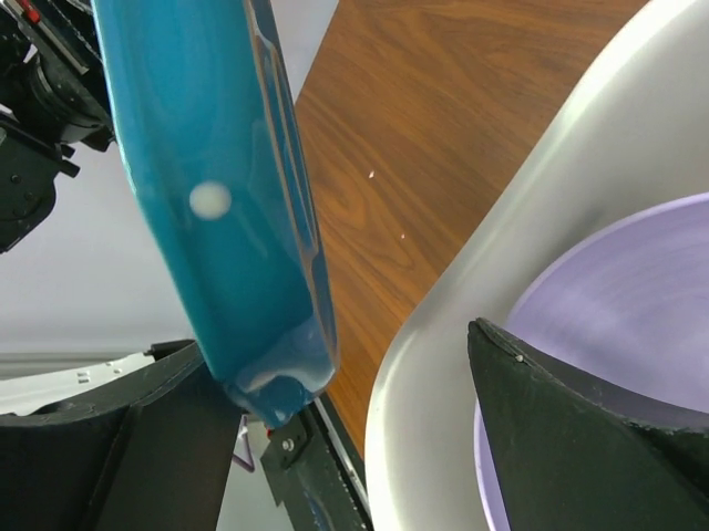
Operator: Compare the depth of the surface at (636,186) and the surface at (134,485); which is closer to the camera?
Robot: The surface at (134,485)
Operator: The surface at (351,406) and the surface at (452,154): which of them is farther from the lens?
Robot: The surface at (351,406)
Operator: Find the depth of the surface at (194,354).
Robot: Approx. 10.5 centimetres
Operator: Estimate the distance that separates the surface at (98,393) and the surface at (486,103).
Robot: Approx. 35.6 centimetres
